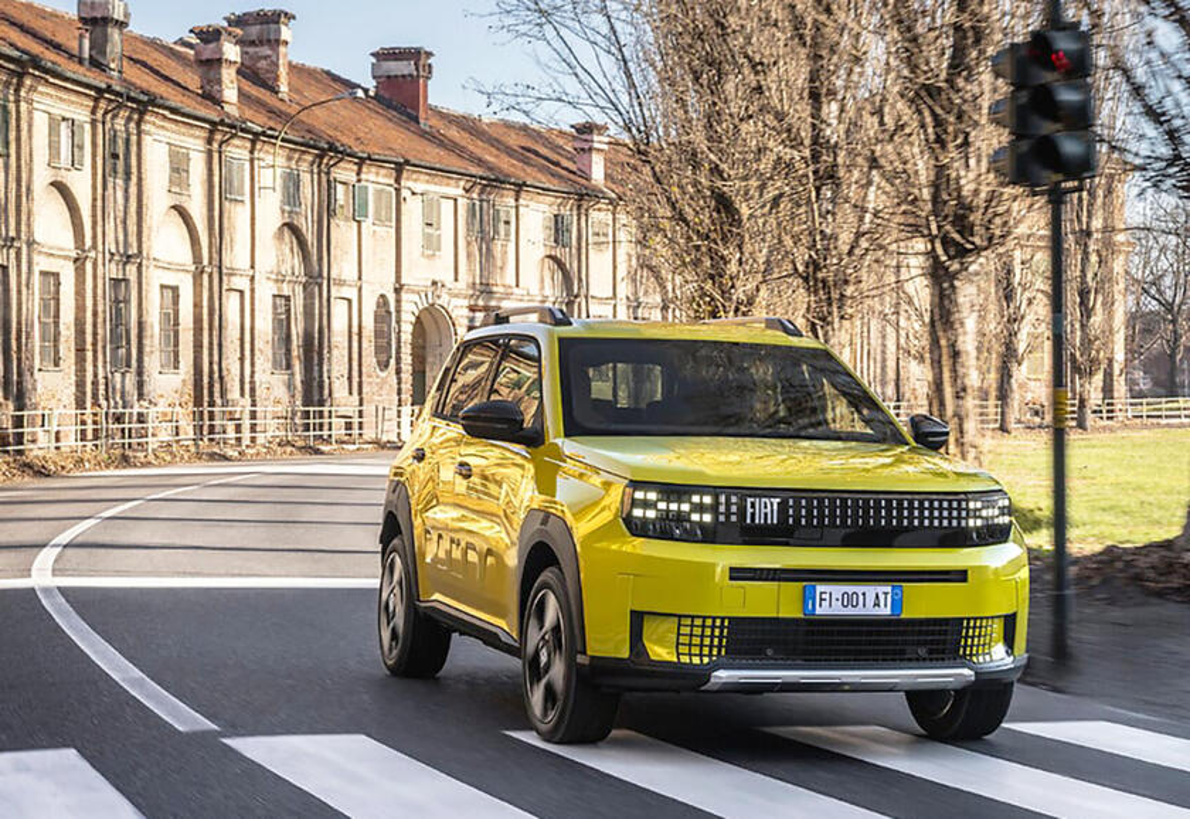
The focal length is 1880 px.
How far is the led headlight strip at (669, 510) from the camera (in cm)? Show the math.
Edges: (622, 507), (717, 516)
Real size ≈ 37.0 cm
Size in the image = sqrt((717 - 622)^2 + (516 - 507)^2) = 95 px
Distance from the camera = focal length * real size / size in the image = 1880 * 37.0 / 95 = 732.2 cm
